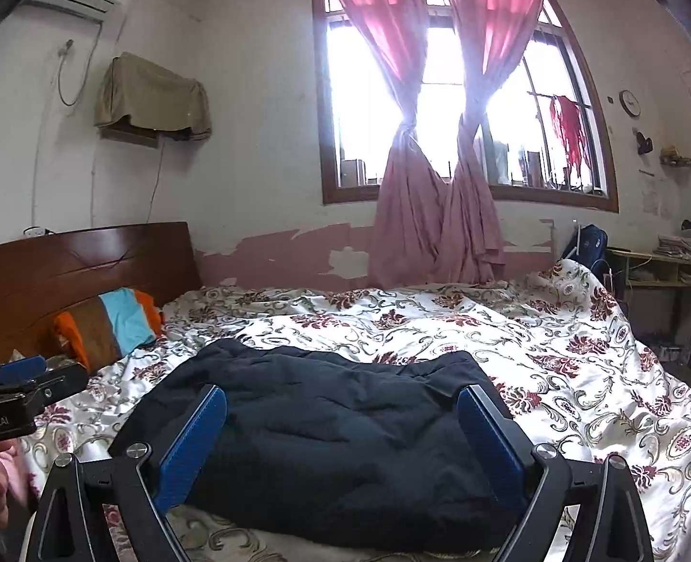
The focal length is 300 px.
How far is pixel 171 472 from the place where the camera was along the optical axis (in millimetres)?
60

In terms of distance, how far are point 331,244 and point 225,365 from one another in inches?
46.60

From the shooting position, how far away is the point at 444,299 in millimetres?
1182

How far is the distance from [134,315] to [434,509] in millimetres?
1213

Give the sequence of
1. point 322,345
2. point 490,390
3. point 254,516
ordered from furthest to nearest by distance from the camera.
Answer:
point 322,345
point 490,390
point 254,516

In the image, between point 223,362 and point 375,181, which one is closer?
point 223,362

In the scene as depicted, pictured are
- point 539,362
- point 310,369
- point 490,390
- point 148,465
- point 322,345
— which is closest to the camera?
point 148,465

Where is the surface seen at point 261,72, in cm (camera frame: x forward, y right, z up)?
(145.0, -50.6, 131.1)

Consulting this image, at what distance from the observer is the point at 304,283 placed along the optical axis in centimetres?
163.4

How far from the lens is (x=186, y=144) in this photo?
1.602 m

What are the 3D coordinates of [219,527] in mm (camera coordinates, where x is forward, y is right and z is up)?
(244, -156, -300)

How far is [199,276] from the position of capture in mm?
1750

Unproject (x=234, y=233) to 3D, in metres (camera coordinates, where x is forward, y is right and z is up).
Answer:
(1.663, -0.654, 0.289)

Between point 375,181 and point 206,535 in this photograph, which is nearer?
point 206,535

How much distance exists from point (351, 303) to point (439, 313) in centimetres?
35.9

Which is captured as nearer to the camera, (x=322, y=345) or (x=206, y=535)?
(x=206, y=535)

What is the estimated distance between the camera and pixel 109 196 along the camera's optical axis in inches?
42.46

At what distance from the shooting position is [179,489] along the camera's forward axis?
0.062 meters

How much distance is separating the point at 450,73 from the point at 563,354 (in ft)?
4.957

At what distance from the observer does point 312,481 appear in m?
0.230

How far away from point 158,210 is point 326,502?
1.707m

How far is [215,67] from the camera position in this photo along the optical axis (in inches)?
58.81

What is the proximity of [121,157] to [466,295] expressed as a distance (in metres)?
1.829
